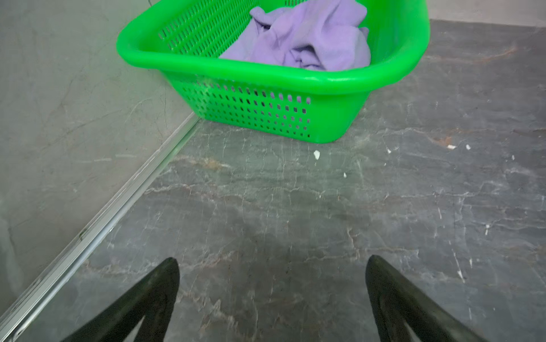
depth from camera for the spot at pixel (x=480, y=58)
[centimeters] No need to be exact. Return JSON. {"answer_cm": 25}
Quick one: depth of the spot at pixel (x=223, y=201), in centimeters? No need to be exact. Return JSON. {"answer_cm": 18}
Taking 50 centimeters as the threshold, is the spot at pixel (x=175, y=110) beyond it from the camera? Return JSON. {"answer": false}
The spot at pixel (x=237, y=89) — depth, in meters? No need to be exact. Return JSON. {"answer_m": 0.16}
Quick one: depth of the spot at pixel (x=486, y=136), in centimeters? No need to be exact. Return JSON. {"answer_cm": 19}
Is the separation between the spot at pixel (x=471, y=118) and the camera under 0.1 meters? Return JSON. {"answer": false}
